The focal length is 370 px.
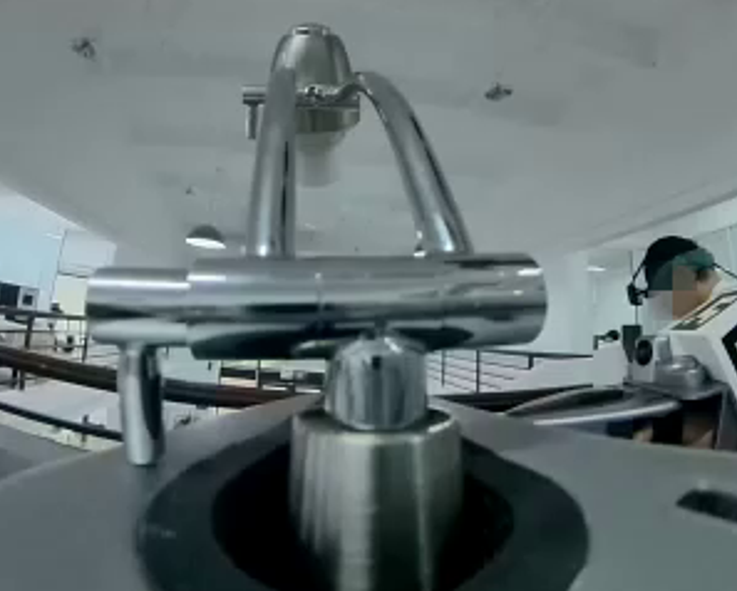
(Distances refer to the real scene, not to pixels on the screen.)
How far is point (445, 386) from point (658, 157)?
224.70 inches

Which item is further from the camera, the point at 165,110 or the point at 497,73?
the point at 165,110

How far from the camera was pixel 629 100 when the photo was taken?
10.462 feet

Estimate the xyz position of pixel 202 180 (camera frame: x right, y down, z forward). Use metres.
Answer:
(-2.687, -1.790, 5.457)

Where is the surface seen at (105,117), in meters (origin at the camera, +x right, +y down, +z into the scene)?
(-3.318, -2.096, 3.667)

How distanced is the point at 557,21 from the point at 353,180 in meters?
3.834

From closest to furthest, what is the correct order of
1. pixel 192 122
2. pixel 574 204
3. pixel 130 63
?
pixel 130 63 < pixel 192 122 < pixel 574 204

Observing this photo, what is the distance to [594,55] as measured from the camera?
2.703 m

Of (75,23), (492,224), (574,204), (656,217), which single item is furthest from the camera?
(492,224)

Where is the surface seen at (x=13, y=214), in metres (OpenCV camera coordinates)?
(-6.196, -1.083, 4.847)

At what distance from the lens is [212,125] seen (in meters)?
4.195

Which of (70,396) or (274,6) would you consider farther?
(70,396)

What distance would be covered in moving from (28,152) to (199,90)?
6.462 feet

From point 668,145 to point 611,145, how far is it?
0.686 m

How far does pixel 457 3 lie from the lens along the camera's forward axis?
7.597ft

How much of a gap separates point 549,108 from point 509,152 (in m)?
1.034

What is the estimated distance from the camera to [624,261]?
5.527 metres

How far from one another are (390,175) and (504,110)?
2.175 metres

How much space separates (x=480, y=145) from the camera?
4452mm

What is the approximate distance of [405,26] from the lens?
259.0 cm

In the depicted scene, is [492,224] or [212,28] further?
[492,224]

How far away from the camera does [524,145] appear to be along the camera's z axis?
14.328 ft

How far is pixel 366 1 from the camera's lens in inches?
91.53
